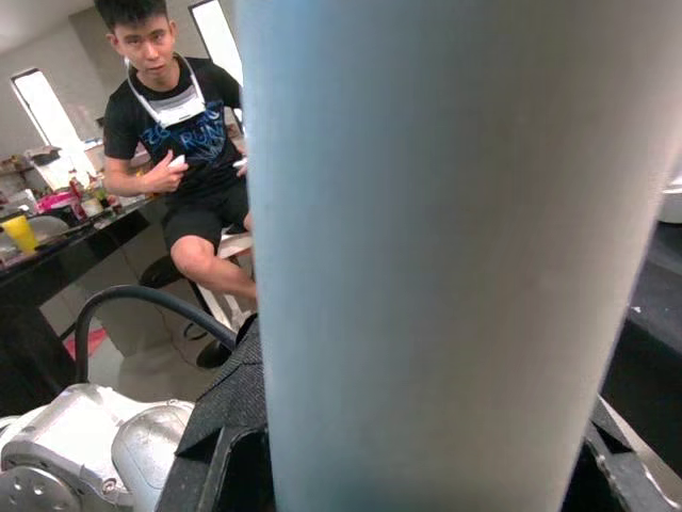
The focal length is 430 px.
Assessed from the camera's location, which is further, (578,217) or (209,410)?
(209,410)

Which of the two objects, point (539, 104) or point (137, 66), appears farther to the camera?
point (137, 66)

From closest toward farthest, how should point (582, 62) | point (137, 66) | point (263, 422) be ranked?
point (582, 62) < point (263, 422) < point (137, 66)

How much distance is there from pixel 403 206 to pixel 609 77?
0.82 inches

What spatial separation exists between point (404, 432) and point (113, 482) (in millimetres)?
218

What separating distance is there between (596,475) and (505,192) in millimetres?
50

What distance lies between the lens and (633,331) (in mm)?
292

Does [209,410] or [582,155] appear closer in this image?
[582,155]

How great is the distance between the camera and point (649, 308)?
30.1 centimetres

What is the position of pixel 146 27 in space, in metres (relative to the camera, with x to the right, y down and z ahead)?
(-0.440, -0.519, 0.984)

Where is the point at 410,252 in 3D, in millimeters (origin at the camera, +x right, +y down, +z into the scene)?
(7, 0, 41)

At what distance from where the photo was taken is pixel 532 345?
0.046 m

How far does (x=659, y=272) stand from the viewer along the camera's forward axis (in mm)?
333

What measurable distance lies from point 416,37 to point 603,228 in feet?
0.086

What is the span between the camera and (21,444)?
0.215 meters

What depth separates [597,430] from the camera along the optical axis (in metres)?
0.066

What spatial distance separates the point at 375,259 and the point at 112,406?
250mm

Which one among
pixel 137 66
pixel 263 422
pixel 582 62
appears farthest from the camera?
pixel 137 66

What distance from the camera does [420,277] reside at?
4.2cm

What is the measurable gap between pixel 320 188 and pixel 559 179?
0.074 feet

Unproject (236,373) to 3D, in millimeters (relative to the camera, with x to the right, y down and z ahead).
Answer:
(-17, 20, 72)

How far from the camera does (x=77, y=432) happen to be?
222 millimetres

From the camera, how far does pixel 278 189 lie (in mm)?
47
